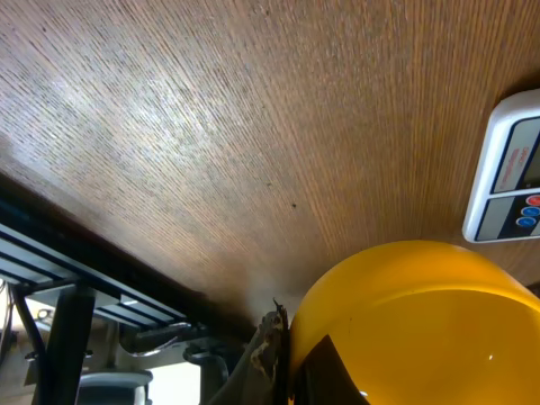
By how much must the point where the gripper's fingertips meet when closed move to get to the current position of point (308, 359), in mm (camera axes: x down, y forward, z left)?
(-4, -26, 0)

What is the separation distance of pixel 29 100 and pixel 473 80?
0.20 m

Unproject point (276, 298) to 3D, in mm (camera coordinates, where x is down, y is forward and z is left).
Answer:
(104, 397, -7)

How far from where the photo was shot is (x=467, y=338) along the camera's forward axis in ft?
0.32

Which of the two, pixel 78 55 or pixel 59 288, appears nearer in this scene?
pixel 78 55

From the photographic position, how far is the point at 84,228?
9.90 inches

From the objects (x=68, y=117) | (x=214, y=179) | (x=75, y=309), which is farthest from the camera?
(x=75, y=309)

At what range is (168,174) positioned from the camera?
0.21 m

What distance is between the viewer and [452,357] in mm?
102

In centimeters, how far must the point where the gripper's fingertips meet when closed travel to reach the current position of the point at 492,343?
5.5

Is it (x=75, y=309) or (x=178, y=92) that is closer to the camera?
(x=178, y=92)

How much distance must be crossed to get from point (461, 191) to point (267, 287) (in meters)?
0.20

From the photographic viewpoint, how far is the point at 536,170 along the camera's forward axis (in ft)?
0.65

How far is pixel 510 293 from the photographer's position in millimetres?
72

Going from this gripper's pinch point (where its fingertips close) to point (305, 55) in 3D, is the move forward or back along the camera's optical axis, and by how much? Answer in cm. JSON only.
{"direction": "forward", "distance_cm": 5.6}

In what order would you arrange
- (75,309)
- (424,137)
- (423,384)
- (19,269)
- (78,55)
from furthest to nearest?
(75,309) > (19,269) > (424,137) > (78,55) > (423,384)

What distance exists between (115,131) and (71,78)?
0.03 metres

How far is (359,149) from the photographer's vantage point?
0.20 metres

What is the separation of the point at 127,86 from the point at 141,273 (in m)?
0.19

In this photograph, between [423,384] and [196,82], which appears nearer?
[423,384]

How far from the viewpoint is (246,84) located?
162 mm

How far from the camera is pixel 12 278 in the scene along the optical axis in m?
0.26

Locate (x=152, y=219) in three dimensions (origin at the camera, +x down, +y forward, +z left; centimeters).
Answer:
(1.1, 24.8, 7.7)

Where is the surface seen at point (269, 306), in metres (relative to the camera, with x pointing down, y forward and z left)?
(0.118, 0.417, 0.000)

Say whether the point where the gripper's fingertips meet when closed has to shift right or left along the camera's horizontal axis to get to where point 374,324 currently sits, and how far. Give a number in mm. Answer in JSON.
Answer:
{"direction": "right", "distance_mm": 22}

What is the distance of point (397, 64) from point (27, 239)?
0.22 m

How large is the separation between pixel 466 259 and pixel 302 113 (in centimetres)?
11.5
